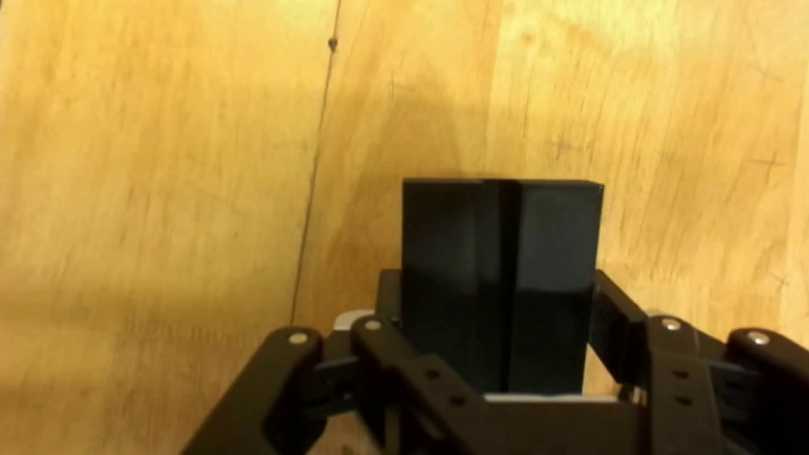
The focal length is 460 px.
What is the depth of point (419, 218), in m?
0.144
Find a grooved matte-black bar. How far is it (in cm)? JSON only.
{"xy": [560, 210], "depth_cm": 14.4}
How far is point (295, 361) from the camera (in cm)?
10.2
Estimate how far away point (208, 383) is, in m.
0.205
